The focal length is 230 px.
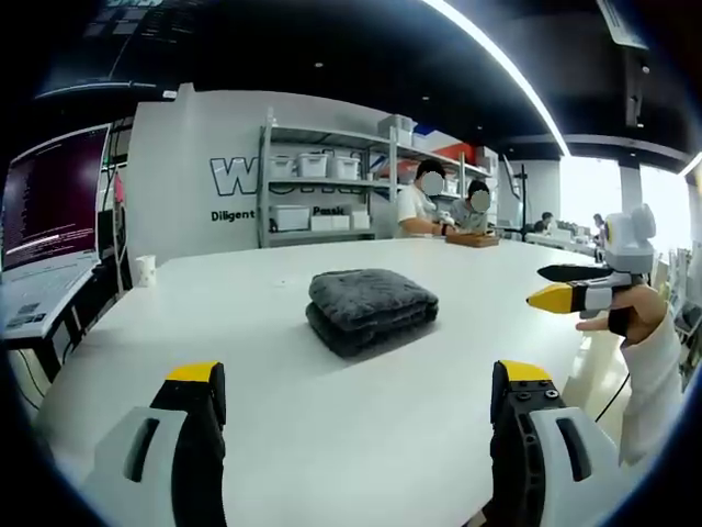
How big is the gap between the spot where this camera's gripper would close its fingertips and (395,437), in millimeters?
113

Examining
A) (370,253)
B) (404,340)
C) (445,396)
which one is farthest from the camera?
(370,253)

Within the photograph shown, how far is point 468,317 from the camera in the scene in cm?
38.5

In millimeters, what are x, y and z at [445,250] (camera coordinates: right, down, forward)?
(442, -59, 1076)

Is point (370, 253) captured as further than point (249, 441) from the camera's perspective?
Yes

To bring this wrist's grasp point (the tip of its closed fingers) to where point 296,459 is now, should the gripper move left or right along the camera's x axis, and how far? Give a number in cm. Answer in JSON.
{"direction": "left", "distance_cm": 4.4}

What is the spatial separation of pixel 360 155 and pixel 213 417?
341.9 cm

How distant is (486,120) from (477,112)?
0.387 meters

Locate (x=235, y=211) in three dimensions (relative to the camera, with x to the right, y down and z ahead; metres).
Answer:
(-1.400, -0.602, 2.415)

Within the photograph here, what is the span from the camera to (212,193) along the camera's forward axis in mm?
2220

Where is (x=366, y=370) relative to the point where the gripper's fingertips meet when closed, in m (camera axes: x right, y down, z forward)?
(0.016, 0.078, 0.133)

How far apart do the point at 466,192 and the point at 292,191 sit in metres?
2.869

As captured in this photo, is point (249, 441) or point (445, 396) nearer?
point (249, 441)

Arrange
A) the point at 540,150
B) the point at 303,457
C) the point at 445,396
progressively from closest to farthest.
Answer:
the point at 303,457
the point at 445,396
the point at 540,150

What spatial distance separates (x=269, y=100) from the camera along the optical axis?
7.468ft

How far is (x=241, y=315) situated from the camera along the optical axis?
1.263 feet

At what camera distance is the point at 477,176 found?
4.080m

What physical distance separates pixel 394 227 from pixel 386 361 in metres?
1.705

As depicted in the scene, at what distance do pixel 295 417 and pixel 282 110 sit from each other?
3172 millimetres

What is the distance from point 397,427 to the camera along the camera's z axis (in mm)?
170

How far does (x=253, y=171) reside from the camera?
2424 millimetres

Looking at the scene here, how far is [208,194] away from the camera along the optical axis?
86.61 inches

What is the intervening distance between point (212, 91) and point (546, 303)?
3334 mm

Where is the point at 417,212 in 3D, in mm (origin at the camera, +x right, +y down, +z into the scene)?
(470, -382, 1692)

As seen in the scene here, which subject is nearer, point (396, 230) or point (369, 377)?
point (369, 377)

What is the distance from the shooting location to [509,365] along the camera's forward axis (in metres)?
0.089

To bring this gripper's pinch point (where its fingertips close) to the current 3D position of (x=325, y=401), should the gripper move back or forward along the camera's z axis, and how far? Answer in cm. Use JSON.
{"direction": "forward", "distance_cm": 8.1}
